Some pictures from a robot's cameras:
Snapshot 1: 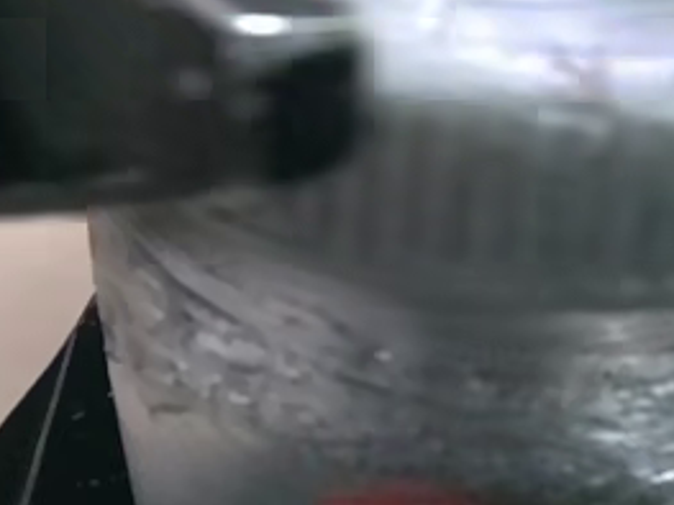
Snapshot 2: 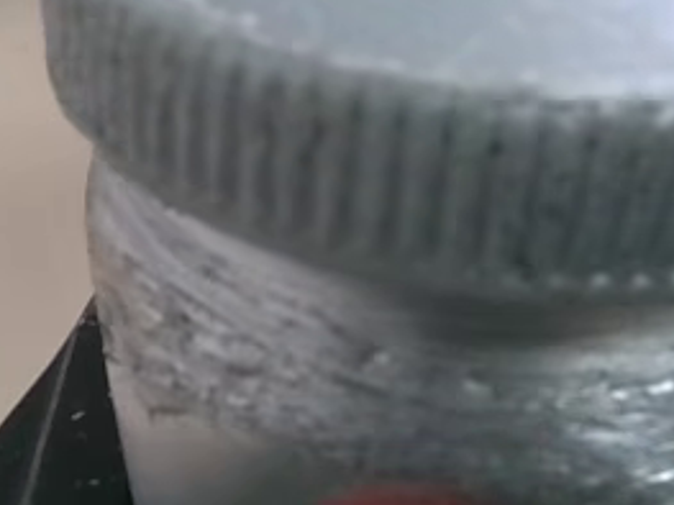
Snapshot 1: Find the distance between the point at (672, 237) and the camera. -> Around 5.2 cm.
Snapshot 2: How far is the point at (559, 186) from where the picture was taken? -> The depth is 4.9 cm.
